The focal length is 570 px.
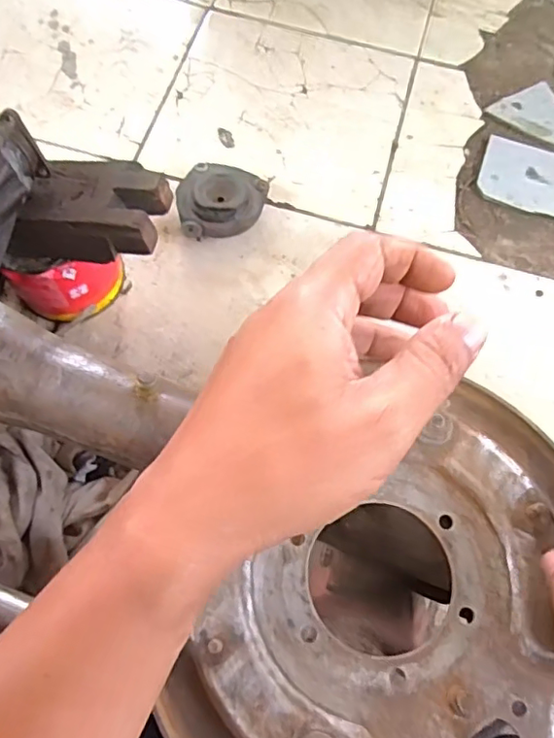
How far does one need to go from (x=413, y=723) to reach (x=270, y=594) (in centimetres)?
10.8

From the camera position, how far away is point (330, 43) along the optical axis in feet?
3.427

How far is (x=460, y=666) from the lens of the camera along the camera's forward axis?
34.2cm

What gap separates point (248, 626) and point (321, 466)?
0.719 feet

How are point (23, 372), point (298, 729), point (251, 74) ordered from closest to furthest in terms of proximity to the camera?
point (298, 729)
point (23, 372)
point (251, 74)

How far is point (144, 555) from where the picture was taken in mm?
168

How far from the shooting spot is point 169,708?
339mm

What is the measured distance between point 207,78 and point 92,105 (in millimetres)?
202

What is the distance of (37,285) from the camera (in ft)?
2.357

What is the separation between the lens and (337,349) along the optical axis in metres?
0.188

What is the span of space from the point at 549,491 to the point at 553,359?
0.514 metres

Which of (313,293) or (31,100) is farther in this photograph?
(31,100)

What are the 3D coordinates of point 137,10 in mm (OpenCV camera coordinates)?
(-256, -659, 1047)

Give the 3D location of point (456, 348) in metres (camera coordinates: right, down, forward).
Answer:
(0.063, -0.007, 0.199)

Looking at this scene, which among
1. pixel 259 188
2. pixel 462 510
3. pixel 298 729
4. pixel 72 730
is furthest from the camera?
pixel 259 188

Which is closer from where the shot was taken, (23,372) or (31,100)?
(23,372)

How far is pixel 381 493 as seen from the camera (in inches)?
15.19

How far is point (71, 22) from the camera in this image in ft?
3.364

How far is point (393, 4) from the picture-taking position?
3.546 ft

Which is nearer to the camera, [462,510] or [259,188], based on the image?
[462,510]

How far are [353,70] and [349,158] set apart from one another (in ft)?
0.657

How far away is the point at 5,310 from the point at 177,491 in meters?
0.345

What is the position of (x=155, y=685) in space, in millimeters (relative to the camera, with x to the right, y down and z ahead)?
(-40, 104, 187)
